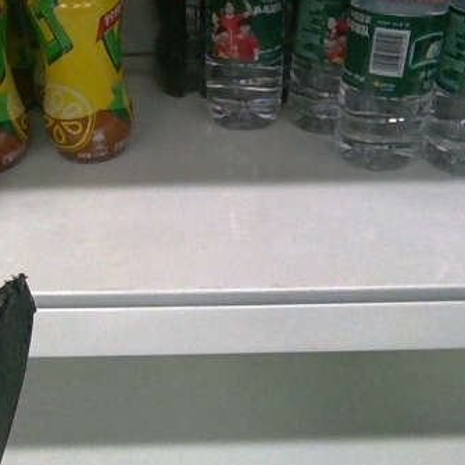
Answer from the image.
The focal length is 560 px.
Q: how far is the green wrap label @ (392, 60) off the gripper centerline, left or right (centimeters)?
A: right: 11.3
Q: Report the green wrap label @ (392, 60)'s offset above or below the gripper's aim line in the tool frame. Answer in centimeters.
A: down: 4.8
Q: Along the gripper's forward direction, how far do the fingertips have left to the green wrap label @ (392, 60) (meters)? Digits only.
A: 0.279
